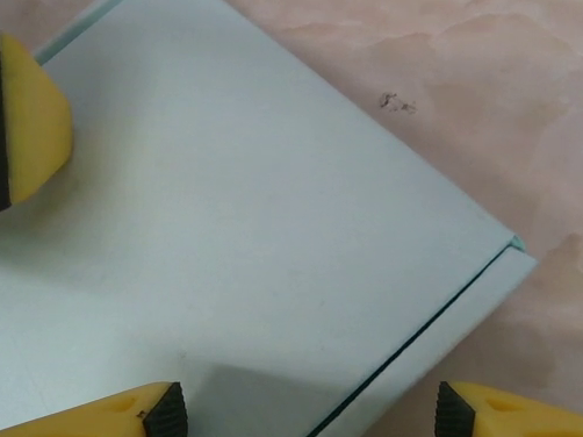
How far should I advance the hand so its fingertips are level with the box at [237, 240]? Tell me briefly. About 31mm along the axis.
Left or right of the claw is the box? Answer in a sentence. It's left for the box.
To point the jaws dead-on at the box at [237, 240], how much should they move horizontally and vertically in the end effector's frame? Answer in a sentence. It's 18mm to the left and 22mm up in the gripper's frame.
